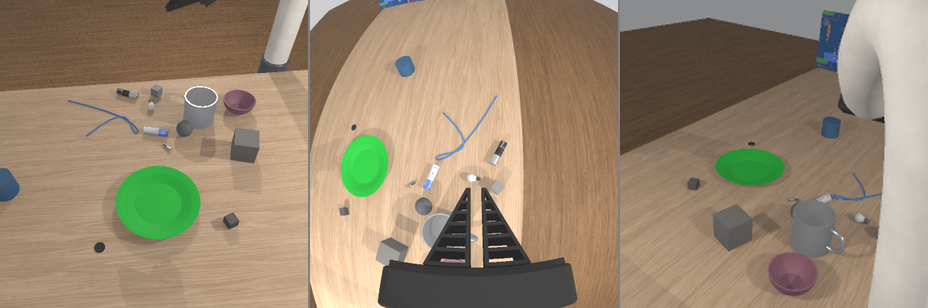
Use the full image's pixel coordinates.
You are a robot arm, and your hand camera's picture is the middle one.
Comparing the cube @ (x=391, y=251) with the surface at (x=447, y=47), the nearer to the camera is the cube @ (x=391, y=251).
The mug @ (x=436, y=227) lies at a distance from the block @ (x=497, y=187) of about 18.0 cm.
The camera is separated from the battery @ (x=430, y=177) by 40.6 cm.
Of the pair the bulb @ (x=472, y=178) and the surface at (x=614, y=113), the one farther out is the surface at (x=614, y=113).
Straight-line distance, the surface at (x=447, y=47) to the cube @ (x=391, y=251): 67.5 cm.
